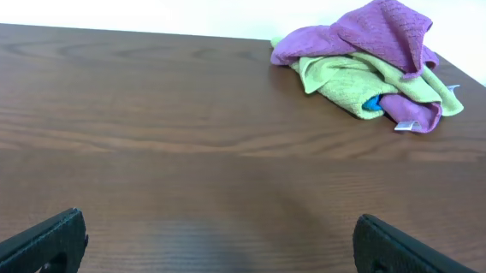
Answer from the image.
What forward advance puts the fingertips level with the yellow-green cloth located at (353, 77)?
329 millimeters
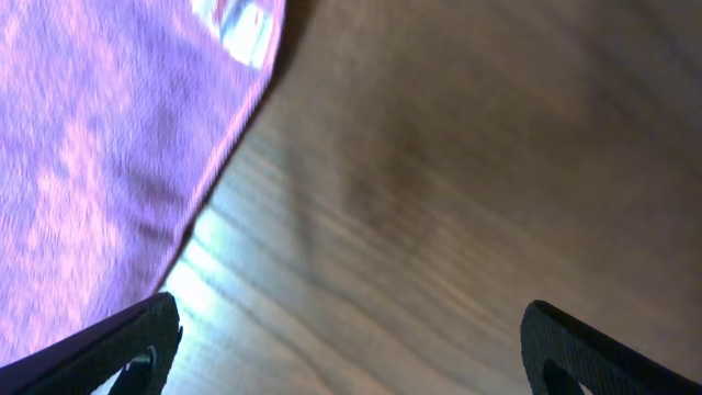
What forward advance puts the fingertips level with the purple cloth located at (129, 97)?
86 millimeters
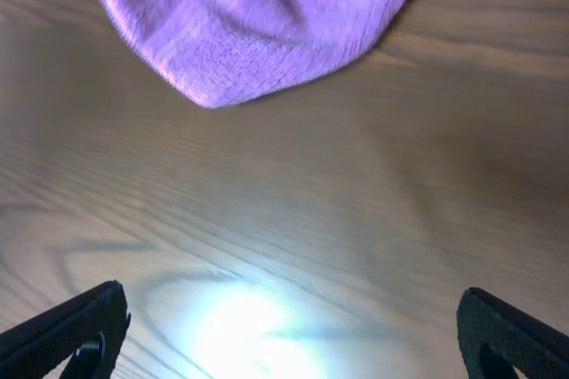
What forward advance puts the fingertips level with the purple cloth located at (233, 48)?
223 millimeters
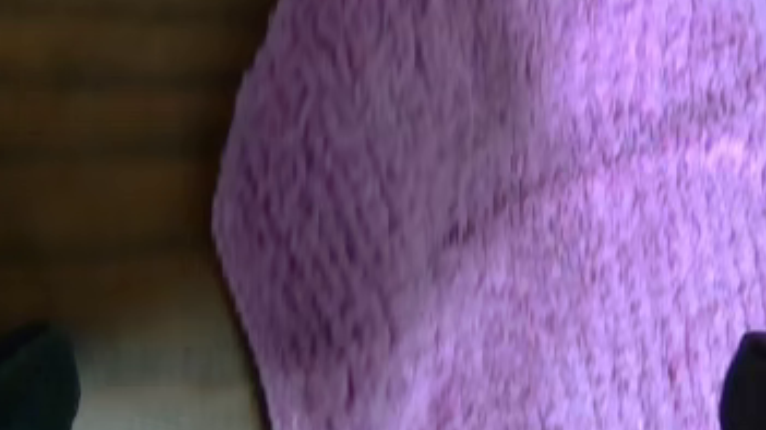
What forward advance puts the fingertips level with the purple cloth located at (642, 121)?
71 millimeters
